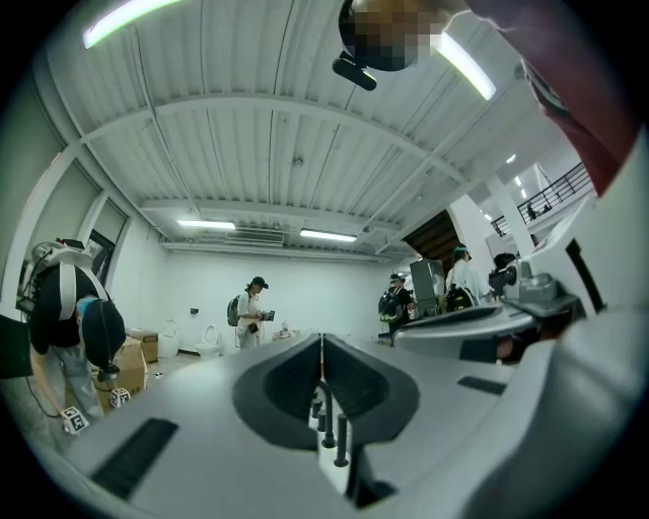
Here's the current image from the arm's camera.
The range from the camera to the spot at 225,329 is 9.6 feet.
The spot at 218,323 lies at a distance from the spot at 361,214 of about 13.0 feet.
Seen from the camera, the spot at 207,355 lies at a depth of 7.2 feet.
Looking through the camera, the spot at 209,177 is about 6.0 feet away.
The estimated depth of the spot at 247,182 from the camera is 6.7 feet.
Looking at the spot at 351,327 and the spot at 218,323, the camera sits closer to the spot at 218,323.
The spot at 361,214 is at a depth of 9.7 feet.
